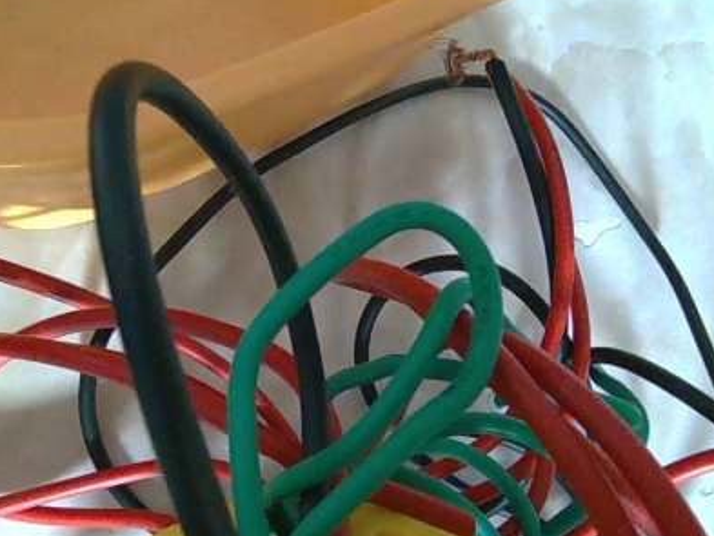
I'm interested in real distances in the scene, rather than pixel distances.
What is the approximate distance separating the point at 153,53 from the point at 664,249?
0.139m

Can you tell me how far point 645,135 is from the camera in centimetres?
20.6

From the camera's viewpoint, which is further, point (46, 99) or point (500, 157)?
point (500, 157)

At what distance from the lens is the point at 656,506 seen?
0.207ft

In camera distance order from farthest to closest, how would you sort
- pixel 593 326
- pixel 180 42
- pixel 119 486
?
1. pixel 593 326
2. pixel 180 42
3. pixel 119 486

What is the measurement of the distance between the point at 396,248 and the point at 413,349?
97 mm

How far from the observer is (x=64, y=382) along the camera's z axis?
0.135 m

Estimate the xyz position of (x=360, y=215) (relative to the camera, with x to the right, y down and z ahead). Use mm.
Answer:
(1, -12, 167)

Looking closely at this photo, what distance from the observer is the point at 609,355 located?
177mm

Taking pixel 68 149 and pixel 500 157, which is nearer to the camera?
pixel 68 149

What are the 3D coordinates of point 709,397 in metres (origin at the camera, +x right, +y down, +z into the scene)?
(0.087, 0.032, 0.183)

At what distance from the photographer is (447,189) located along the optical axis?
0.178 meters

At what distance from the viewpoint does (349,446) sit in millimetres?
72

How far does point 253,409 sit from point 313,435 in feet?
0.043

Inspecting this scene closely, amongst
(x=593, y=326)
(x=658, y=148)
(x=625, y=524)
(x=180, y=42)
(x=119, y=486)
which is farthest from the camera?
(x=658, y=148)

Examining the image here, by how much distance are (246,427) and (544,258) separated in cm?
13.0

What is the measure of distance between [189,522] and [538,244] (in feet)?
0.494

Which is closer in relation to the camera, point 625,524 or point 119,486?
point 625,524

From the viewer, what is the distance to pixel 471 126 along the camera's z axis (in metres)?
0.185

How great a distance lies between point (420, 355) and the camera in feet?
0.238

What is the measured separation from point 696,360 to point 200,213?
0.435 feet

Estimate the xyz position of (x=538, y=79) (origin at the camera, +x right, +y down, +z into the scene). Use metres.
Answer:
(0.049, -0.051, 0.197)

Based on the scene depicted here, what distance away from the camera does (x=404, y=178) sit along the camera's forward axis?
17.4 centimetres
